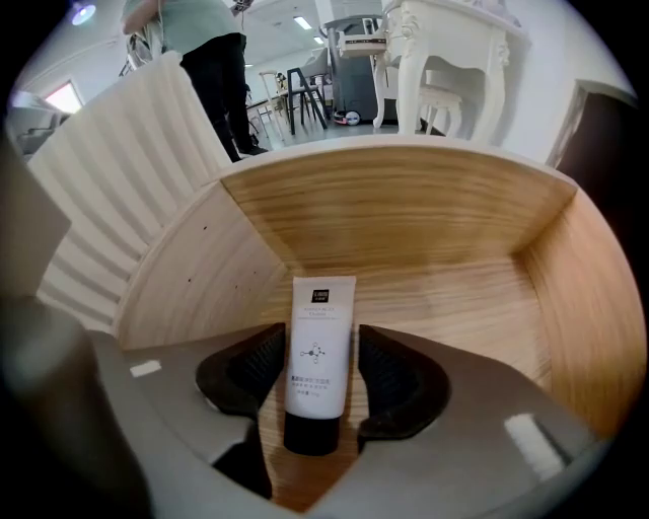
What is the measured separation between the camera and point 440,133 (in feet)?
2.548

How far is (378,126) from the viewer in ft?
3.533

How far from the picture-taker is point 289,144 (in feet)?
3.906

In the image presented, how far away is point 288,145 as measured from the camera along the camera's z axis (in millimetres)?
1180

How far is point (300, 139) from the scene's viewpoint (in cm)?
121.8
